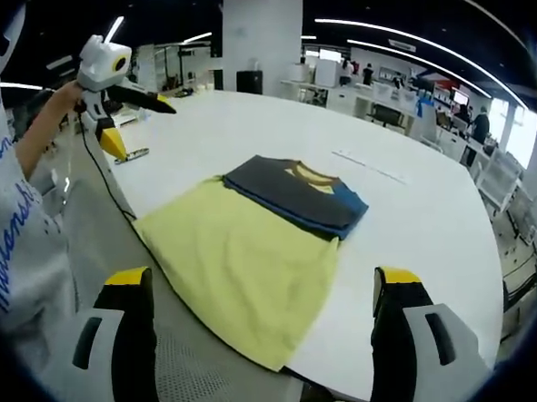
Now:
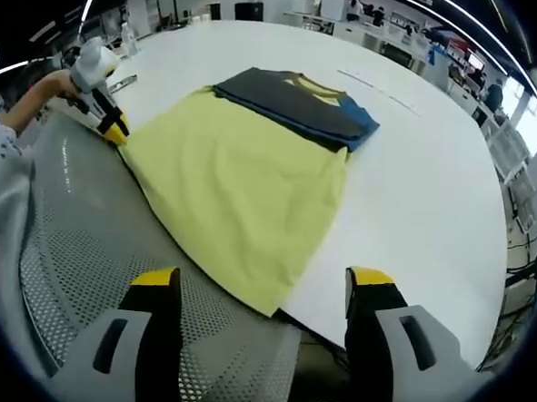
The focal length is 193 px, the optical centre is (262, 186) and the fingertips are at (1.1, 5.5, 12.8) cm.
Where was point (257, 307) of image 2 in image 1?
[266, 364]
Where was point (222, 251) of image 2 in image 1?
[235, 324]
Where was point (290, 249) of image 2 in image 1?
[291, 322]
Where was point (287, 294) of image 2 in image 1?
[291, 356]
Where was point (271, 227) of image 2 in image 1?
[276, 306]
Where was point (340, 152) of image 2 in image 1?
[333, 241]
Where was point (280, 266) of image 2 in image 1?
[283, 335]
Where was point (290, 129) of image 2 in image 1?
[290, 222]
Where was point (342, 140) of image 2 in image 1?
[334, 230]
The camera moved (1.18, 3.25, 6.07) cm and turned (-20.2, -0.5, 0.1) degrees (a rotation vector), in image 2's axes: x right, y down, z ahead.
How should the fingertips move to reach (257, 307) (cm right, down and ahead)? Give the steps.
Same point in image 1: (266, 364)
Lens distortion: too large to triangulate
Estimated depth: about 15.6 cm
Right of the camera: about -0.5 cm
Down from the camera: about 11.5 cm
From the fingertips = (right, down, depth) - fingertips = (-0.5, 11.5, 15.6) - (1.1, 5.5, 12.8) = (-1.6, 6.0, 2.8) cm
Between the fingers? no
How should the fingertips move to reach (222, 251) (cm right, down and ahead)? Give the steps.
Same point in image 1: (235, 324)
Lens distortion: too large to triangulate
Estimated depth: about 19.2 cm
Right of the camera: about -4.2 cm
Down from the camera: about 6.9 cm
From the fingertips = (right, down, depth) - fingertips = (-4.2, 6.9, 19.2) - (1.1, 5.5, 12.8) = (-5.3, 1.4, 6.4) cm
Between the fingers? no
